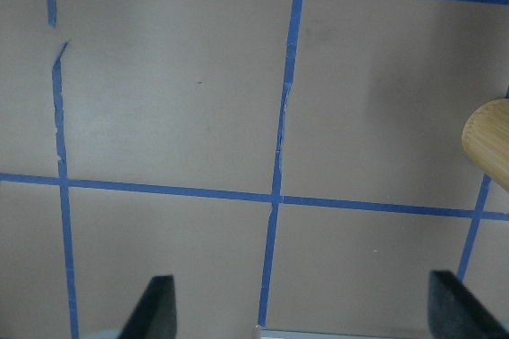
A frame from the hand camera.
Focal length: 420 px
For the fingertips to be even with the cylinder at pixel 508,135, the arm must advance 23.2 cm.
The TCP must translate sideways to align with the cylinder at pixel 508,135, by 21.0 cm right.
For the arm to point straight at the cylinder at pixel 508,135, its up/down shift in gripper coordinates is 3.2 cm up.
